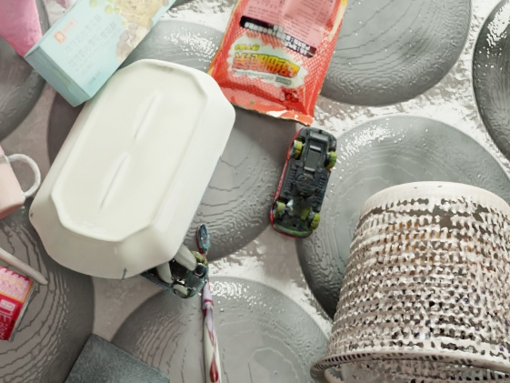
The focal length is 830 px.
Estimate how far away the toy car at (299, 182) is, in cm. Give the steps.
Opposite edges: (318, 128), (288, 236)
Actual size ≈ 12.1 cm
Size in pixels = √((318 - 288)² + (236 - 128)²) = 112 px
Depth = focal length × actual size / size in pixels = 830 × 12.1 / 112 = 89.7 cm
